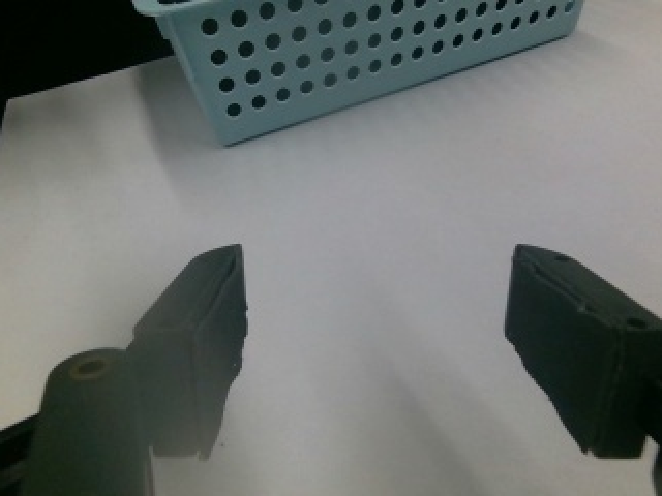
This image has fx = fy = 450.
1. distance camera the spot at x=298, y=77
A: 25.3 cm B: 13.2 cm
A
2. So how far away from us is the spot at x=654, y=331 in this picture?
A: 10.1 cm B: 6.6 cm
B
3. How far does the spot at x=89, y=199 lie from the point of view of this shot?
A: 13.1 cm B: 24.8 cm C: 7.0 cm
B
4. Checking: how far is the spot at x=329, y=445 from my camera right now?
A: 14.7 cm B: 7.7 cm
A
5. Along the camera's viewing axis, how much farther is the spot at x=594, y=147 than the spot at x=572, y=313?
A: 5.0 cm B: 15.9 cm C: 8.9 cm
B
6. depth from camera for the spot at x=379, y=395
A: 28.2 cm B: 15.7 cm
B
